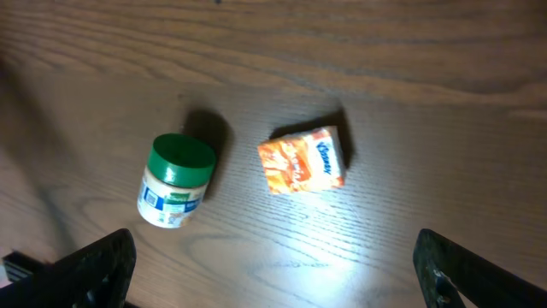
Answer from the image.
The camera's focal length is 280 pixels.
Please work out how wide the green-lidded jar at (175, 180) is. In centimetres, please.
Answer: 6.4 cm
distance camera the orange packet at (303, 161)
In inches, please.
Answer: 9.6 in
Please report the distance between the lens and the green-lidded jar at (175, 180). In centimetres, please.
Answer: 26.8 cm
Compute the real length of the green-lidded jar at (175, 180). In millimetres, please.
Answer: 101 mm
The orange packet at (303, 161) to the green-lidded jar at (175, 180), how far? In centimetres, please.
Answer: 12.5 cm
